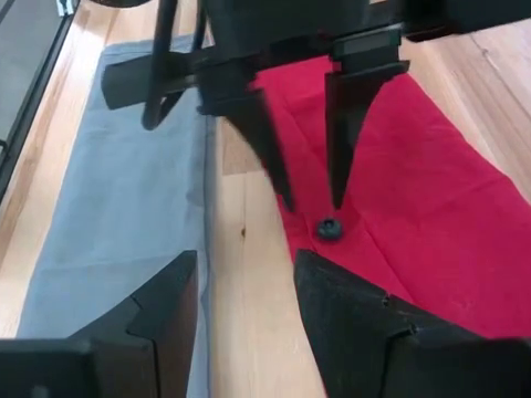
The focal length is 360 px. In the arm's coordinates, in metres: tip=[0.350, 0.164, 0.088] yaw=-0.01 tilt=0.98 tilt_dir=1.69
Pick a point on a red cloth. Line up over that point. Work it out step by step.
Red cloth: pixel (448, 241)
Where the gripper would land: (267, 342)
Gap right in the picture ≈ 0.104 m
Gap up in the picture ≈ 0.047 m
Picture right, in the arm's axes = (cos(yaw), sin(yaw)) = (cos(-0.01), sin(-0.01)) = (1.000, -0.010)
Picture up, in the arm's axes = (-sin(yaw), cos(yaw)) = (0.010, 1.000)
Move = gap right · picture right + gap up · picture up = 0.104 · (1.000, -0.010) + 0.047 · (0.010, 1.000) = (0.104, 0.046) m
Target = tip + move = (0.350, 0.164) + (0.104, 0.046) = (0.454, 0.210) m
Length of the move = √(0.104² + 0.046²) = 0.114 m
Lined up to begin with (within 0.02 m)? 0.114 ≥ 0.02, so no
